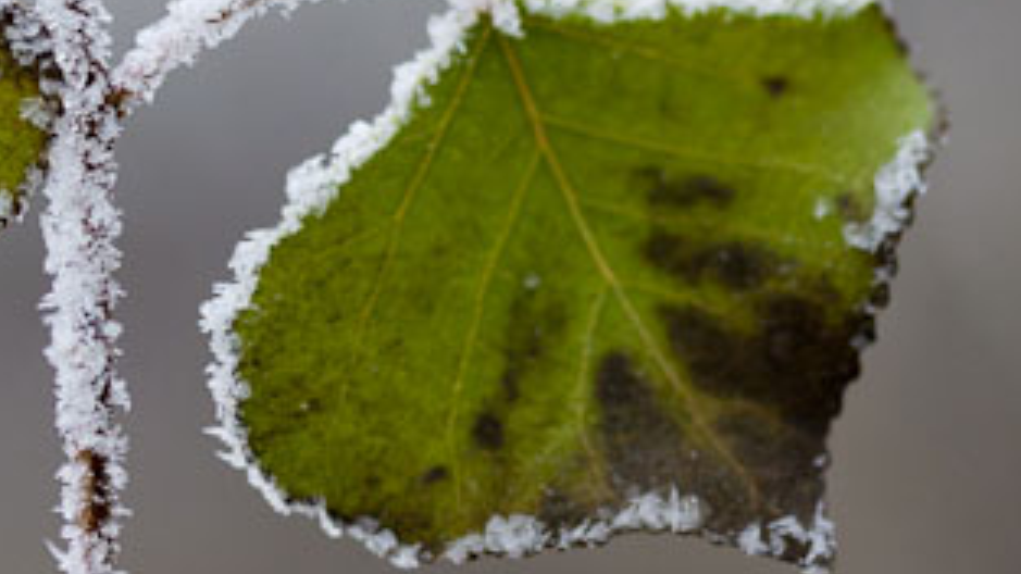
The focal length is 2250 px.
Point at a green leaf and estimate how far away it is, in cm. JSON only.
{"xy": [588, 275], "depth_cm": 12.1}
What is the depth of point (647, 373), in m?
0.120
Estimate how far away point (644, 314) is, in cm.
12.0
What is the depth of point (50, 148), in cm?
10.9
